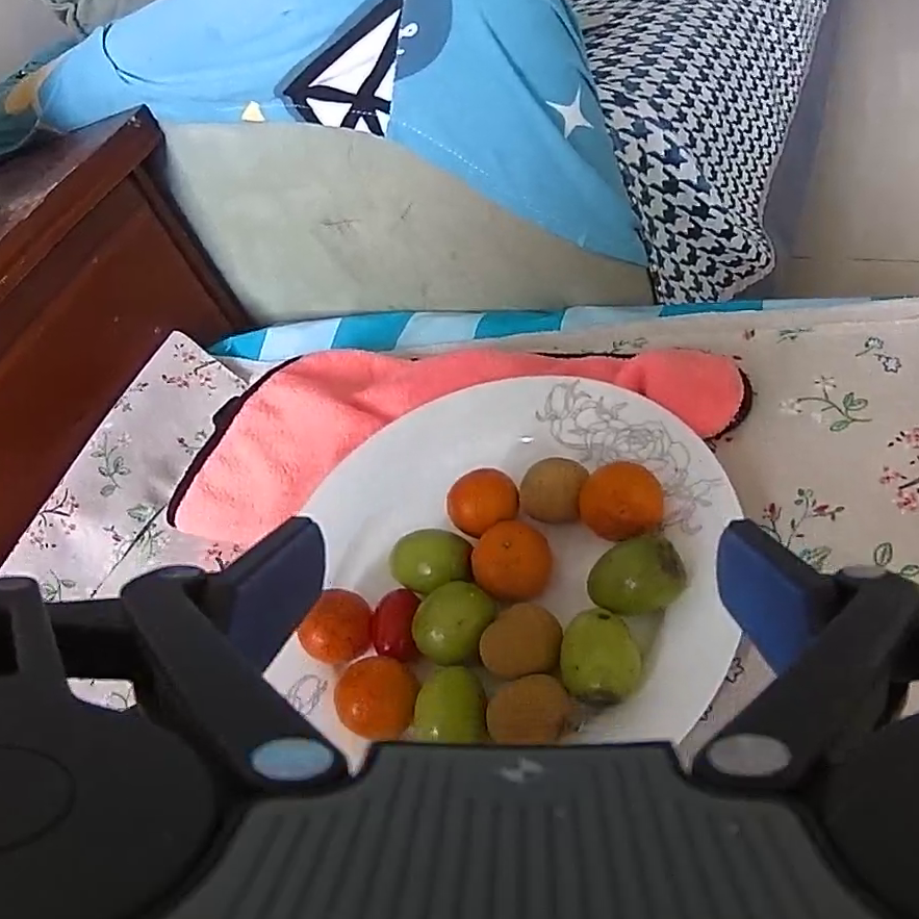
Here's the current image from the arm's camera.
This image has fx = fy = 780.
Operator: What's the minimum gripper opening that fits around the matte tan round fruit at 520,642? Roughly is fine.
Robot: 28 mm
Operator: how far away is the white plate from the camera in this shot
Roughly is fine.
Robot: 345 mm
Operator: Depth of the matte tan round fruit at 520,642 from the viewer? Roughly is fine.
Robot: 255 mm
